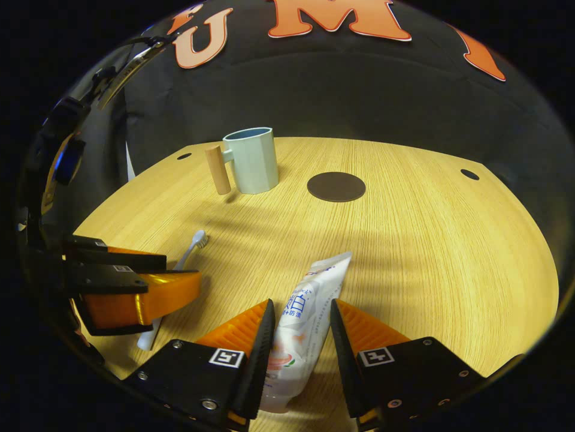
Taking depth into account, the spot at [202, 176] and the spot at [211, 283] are 29.0cm apart.
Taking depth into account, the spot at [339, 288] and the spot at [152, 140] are 99.8cm apart.
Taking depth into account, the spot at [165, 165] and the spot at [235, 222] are 47.1cm apart.
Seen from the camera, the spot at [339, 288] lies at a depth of 14.3cm.
